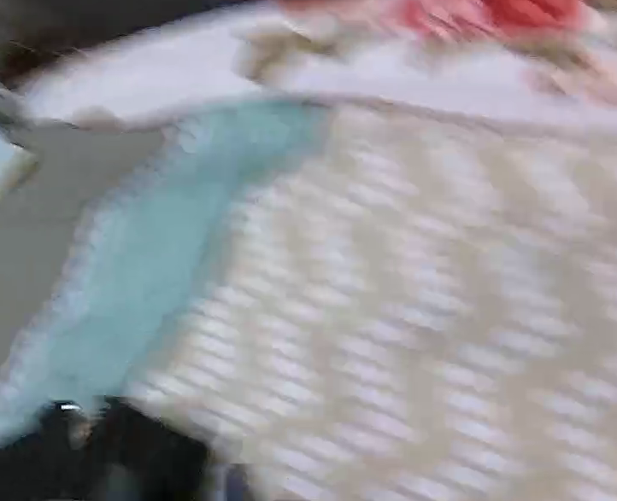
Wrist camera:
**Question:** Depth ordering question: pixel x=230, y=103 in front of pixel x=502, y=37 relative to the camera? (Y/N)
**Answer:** N

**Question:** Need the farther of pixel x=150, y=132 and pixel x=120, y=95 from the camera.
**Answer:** I'd go with pixel x=120, y=95.

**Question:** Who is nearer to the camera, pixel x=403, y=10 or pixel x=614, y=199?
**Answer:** Pixel x=614, y=199 is closest.

